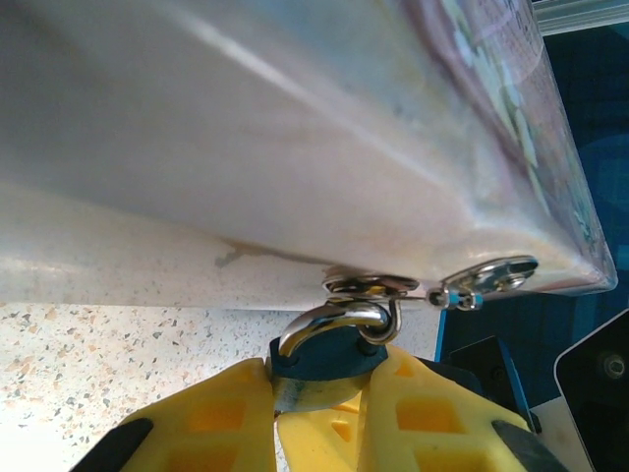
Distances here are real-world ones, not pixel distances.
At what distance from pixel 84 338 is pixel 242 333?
3.55 inches

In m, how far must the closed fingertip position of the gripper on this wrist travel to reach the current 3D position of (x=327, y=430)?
0.027

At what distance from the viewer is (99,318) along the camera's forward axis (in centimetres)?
15.3

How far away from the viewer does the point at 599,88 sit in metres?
0.559

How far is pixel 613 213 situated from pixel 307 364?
2.031ft

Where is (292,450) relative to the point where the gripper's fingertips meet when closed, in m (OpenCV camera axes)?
(-0.008, 0.030, 0.020)

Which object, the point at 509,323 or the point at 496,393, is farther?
the point at 509,323

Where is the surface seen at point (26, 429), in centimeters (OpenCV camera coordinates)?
(-10.3, 6.9, 13.5)

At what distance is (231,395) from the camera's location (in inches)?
2.78

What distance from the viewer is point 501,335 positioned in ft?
1.915

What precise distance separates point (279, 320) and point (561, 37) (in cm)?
64.9

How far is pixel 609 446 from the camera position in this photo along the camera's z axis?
12.1 centimetres

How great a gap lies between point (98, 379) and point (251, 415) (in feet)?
0.400

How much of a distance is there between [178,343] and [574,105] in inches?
25.66

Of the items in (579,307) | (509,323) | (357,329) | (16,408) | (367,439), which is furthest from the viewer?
(509,323)

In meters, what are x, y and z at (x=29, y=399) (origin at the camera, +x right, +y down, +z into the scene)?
(-0.101, 0.058, 0.135)

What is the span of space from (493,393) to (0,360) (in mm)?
180

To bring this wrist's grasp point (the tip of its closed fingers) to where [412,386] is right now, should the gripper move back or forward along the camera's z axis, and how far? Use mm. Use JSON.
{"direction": "back", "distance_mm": 20}

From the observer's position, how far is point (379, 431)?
2.33 inches

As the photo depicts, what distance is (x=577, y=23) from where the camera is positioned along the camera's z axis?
0.570 metres

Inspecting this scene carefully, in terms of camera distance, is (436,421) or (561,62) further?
(561,62)

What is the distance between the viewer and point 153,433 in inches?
2.31

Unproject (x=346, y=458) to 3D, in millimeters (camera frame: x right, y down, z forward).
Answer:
(9, 62, 106)

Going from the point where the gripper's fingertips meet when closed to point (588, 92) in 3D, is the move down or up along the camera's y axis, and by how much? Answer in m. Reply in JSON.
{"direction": "up", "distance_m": 0.247}

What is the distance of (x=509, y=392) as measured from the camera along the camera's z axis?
0.148m

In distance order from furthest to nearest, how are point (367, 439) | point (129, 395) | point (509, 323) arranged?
point (509, 323), point (129, 395), point (367, 439)

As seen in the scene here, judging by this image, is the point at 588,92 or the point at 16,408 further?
the point at 588,92
